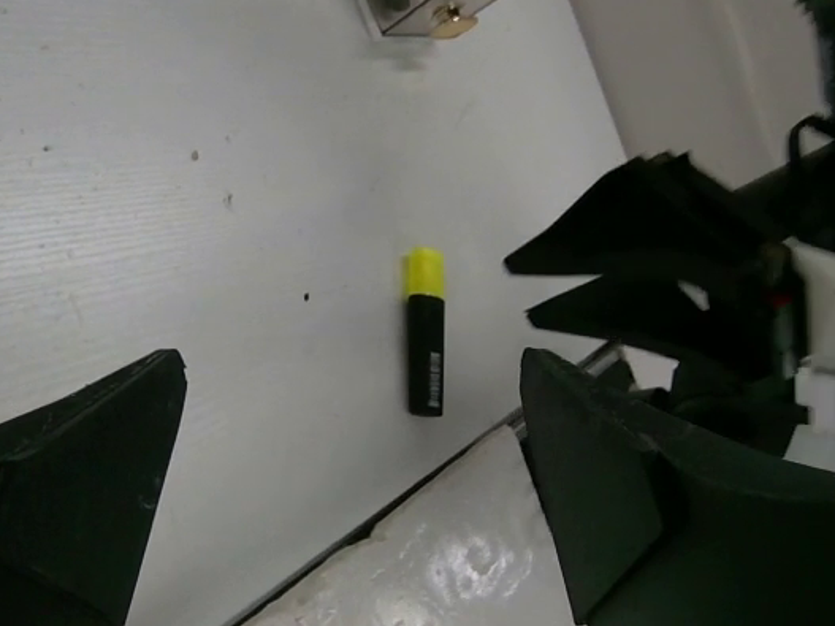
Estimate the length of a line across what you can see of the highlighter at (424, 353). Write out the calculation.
Actual size: about 10.3 cm
Endpoints: (424, 249), (424, 416)
Apparent size = 416 - 249 = 167 px
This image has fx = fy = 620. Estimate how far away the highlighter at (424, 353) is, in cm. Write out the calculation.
Depth = focal length * actual size / apparent size = 620 * 10.3 / 167 = 38.2 cm
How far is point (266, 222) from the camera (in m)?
0.333
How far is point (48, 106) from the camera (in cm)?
26.6
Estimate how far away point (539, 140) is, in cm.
57.6
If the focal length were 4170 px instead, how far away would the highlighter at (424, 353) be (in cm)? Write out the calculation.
Depth = focal length * actual size / apparent size = 4170 * 10.3 / 167 = 257.2 cm
